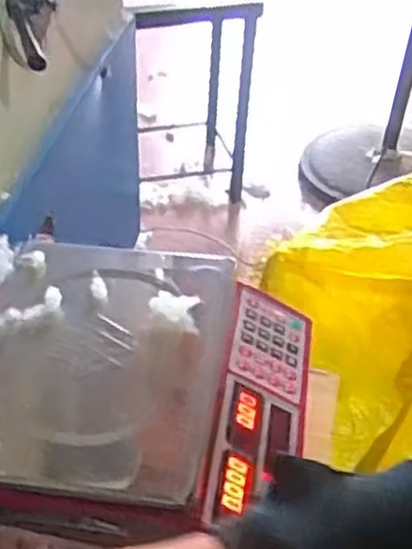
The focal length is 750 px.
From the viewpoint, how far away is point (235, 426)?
65.3 centimetres

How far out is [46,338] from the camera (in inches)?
26.73

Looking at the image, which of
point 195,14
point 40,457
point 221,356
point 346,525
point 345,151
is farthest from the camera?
point 345,151

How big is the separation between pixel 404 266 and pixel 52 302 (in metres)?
0.760

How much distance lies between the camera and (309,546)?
0.966ft

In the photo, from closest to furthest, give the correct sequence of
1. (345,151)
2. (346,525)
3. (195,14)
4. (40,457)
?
1. (346,525)
2. (40,457)
3. (195,14)
4. (345,151)

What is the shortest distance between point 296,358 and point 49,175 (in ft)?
3.228

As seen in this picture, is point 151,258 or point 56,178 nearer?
point 151,258

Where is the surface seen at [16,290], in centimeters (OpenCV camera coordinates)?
(-18.9, 1.6, 74.3)

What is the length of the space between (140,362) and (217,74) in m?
1.174

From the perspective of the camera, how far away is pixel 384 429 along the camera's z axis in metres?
1.199

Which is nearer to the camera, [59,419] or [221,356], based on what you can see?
[59,419]

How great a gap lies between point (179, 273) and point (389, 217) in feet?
2.559

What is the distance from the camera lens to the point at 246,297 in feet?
2.506

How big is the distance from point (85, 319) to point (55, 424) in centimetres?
12.7

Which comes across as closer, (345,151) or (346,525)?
(346,525)

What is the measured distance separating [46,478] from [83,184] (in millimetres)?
1135

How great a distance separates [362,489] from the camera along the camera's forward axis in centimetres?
32.8

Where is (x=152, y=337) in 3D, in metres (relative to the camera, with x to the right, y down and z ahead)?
(-0.049, 0.058, 0.679)

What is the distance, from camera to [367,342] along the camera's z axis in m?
1.472

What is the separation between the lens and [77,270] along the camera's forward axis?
0.757 m

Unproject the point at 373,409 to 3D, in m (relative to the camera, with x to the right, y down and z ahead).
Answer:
(0.270, 0.219, 1.212)

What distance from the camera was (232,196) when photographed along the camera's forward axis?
1799 millimetres
